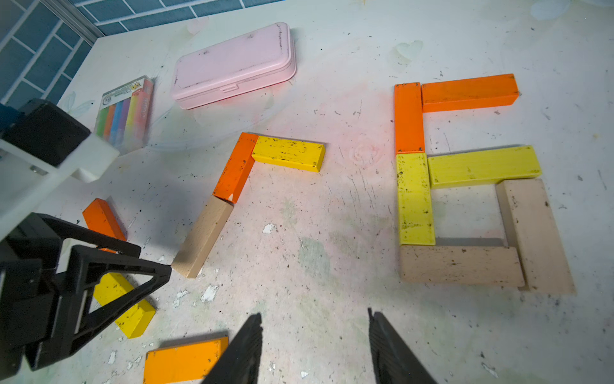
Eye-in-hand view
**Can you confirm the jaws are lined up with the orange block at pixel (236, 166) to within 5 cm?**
no

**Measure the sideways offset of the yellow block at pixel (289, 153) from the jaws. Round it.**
That's 3 cm left.

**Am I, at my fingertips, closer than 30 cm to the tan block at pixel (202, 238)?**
yes

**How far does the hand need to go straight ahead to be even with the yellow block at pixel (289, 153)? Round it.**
Around 20 cm forward.

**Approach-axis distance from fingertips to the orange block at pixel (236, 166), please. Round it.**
Approx. 20 cm.

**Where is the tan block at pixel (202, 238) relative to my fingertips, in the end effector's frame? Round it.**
Move the gripper 13 cm left, 6 cm down and 14 cm forward.

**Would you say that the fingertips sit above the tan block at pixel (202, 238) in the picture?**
No.

